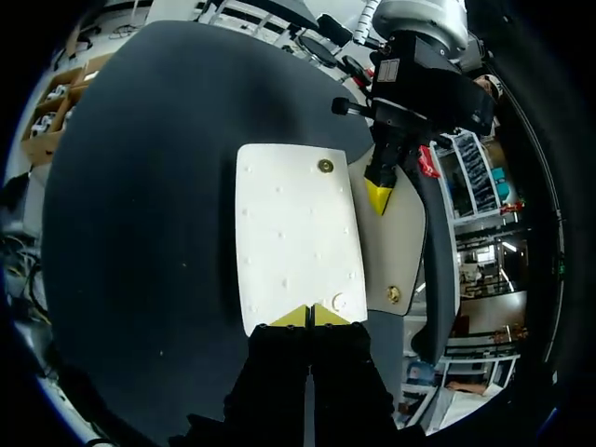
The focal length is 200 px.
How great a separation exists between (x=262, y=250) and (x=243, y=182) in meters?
0.07

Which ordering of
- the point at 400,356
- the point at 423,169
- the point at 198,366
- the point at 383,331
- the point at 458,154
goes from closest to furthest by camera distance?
the point at 198,366 < the point at 383,331 < the point at 400,356 < the point at 423,169 < the point at 458,154

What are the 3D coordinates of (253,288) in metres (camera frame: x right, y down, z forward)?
(-0.050, 0.052, 0.167)

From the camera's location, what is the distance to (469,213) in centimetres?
194.2

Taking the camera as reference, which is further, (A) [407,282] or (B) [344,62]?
(B) [344,62]

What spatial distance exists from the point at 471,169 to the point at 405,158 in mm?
2657

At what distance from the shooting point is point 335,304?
187mm

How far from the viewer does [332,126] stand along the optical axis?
0.41 meters

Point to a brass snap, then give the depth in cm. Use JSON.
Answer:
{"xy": [325, 167], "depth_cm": 22.0}

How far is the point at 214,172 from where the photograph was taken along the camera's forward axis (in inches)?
8.33

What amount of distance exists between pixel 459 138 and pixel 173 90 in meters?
2.98

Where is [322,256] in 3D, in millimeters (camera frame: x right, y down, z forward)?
(14, 26, 194)

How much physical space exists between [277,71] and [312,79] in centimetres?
12.4

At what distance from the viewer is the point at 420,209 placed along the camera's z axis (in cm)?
15.4

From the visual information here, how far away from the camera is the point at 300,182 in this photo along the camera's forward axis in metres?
0.20

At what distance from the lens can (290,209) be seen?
0.641ft

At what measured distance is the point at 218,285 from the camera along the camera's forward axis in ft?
0.63

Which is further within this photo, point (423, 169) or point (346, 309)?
point (423, 169)
